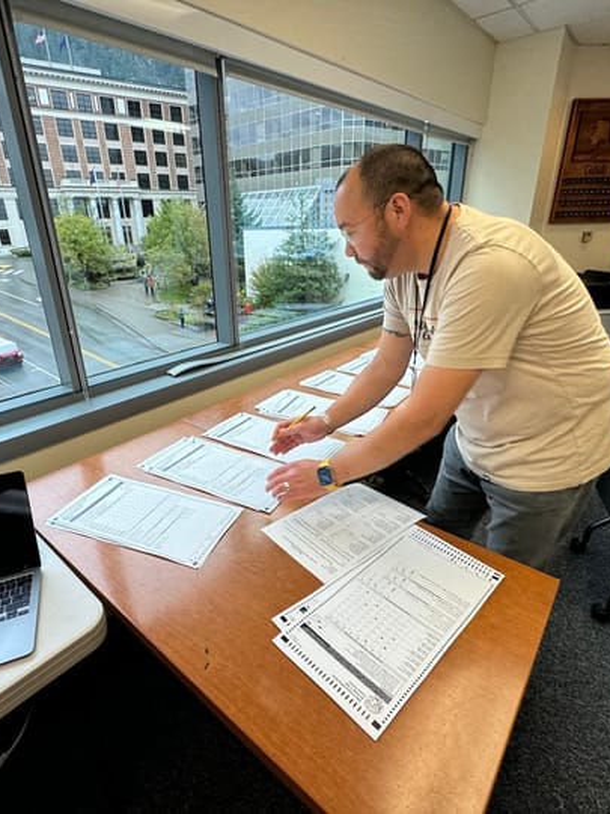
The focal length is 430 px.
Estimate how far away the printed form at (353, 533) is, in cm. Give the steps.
Edge pixels: (262, 531), (423, 516)
Real size: about 37.3 cm
Size in pixels = sqrt((423 - 262)^2 + (531 - 516)^2) = 162 px
Distance = focal length * real size / size in pixels = 430 * 37.3 / 162 = 99.0 cm
